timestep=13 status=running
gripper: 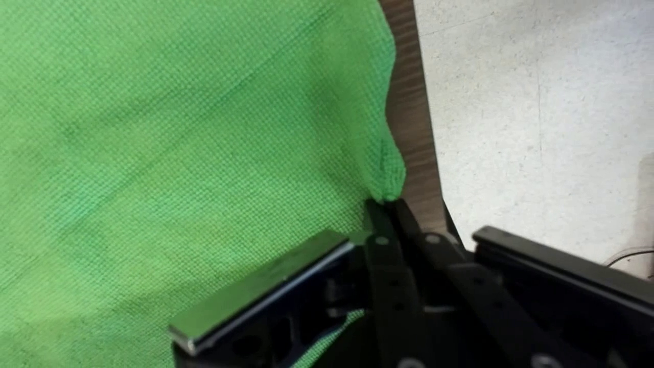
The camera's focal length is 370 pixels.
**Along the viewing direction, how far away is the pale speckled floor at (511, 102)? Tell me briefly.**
The depth is 0.911 meters.

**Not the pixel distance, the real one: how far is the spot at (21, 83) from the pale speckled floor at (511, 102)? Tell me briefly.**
About 0.959 meters.

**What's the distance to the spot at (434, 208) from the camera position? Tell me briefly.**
About 0.200 meters.

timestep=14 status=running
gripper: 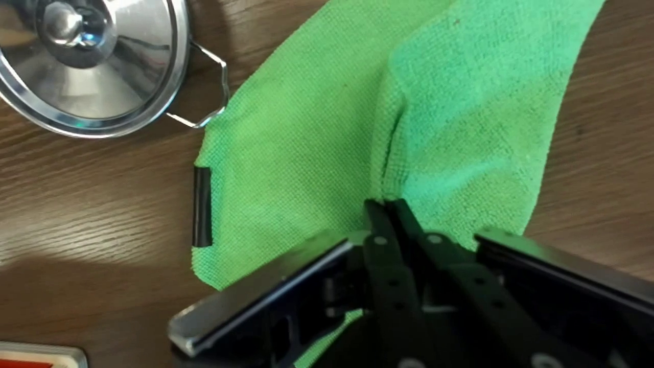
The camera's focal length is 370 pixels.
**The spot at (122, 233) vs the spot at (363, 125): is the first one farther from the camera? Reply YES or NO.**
YES

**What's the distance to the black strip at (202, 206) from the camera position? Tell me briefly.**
The camera is 0.217 meters from the black strip at (202, 206).

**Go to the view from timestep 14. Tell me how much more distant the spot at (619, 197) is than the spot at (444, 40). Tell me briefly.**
0.050 meters, approximately.

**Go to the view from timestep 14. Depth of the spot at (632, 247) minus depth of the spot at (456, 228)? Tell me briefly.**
0.037 meters, approximately.

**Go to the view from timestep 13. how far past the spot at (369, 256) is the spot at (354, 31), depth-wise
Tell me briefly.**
Around 0.030 meters deeper.

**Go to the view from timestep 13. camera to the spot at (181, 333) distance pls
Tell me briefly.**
It's 0.087 meters away.

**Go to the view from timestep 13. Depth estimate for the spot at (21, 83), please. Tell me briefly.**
About 0.158 meters.

